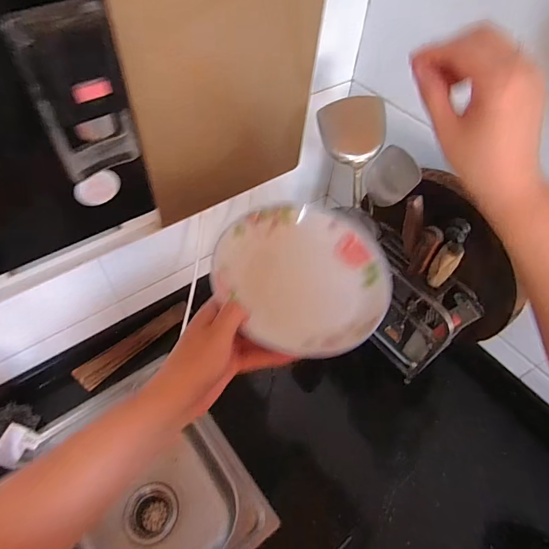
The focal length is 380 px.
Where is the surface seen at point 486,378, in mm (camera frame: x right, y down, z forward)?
(467, 230, 830)

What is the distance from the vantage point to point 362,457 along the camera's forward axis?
108.4 cm

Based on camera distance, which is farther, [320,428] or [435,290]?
[320,428]

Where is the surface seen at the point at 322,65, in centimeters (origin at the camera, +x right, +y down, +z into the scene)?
(9.5, -41.2, 74.2)

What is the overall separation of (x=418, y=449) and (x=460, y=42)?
972 millimetres

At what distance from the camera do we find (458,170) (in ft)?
0.965

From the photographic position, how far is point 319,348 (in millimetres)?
349

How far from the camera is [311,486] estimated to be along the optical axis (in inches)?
44.39

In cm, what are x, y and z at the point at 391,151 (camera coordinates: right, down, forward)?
(20.0, -20.9, 64.1)

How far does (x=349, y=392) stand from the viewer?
112.7cm

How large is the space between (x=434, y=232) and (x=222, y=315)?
0.403 metres

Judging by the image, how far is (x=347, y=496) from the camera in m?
1.078

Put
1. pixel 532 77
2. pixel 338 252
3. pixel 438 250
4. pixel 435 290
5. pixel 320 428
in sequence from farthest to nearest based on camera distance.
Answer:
pixel 320 428
pixel 435 290
pixel 438 250
pixel 338 252
pixel 532 77

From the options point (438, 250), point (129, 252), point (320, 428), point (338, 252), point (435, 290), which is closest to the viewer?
point (338, 252)

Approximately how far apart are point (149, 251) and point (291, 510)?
0.875m

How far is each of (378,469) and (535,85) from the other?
41.30 inches

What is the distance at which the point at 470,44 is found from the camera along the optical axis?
267 millimetres

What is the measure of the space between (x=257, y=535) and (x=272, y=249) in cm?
52.1

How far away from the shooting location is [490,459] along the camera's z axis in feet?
2.740

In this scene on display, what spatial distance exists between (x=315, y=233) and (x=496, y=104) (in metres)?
0.214

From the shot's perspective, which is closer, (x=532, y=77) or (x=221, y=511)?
(x=532, y=77)

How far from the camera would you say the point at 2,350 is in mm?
694

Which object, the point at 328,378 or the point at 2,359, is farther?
the point at 328,378
